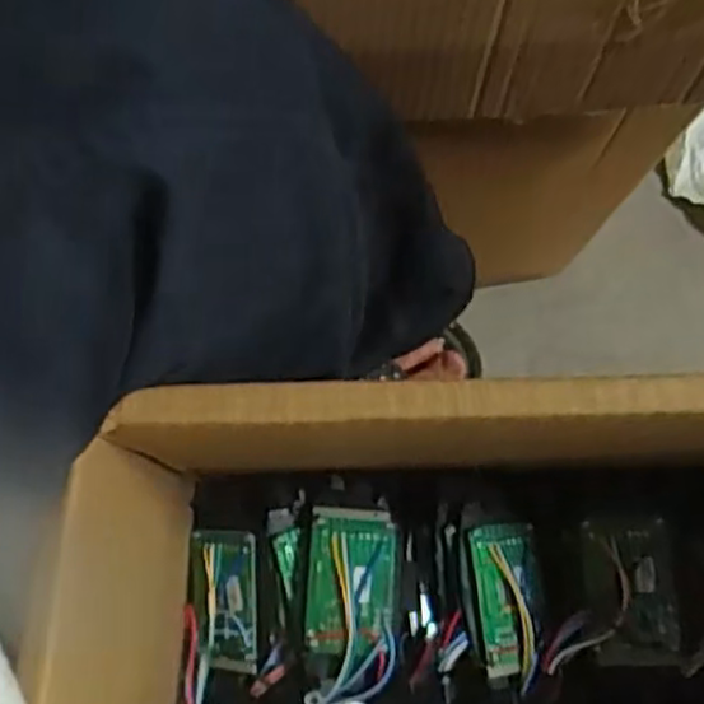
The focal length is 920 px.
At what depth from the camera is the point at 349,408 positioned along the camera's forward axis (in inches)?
11.13

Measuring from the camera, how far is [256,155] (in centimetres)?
25.1

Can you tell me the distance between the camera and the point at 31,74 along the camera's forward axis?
21.4cm

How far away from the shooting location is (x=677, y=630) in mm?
517

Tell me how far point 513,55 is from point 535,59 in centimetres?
1.0

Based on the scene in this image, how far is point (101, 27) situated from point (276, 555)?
1.294 ft

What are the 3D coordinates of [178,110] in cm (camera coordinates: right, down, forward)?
(-4.2, -5.9, 22.0)

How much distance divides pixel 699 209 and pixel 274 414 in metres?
0.545

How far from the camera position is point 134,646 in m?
0.378

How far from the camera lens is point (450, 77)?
396 mm

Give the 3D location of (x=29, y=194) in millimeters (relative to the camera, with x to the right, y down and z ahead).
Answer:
(-75, -37, 207)

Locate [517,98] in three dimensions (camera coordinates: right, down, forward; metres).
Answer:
(0.075, -0.115, 0.415)

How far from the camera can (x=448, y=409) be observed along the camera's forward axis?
0.926ft

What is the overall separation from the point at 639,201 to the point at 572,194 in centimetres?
21.5

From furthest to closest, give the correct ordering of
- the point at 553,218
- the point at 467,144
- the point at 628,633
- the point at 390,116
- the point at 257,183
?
the point at 553,218, the point at 628,633, the point at 467,144, the point at 390,116, the point at 257,183

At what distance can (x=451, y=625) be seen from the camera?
52.7cm

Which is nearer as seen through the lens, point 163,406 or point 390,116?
point 163,406

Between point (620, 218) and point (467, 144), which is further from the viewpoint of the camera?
point (620, 218)

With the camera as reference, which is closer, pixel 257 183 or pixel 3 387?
pixel 3 387

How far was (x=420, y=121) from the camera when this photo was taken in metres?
0.428

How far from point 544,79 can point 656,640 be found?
0.309 metres

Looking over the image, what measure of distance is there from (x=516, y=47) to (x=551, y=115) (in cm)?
6.1

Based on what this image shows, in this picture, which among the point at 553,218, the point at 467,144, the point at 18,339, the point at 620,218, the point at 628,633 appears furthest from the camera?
the point at 620,218
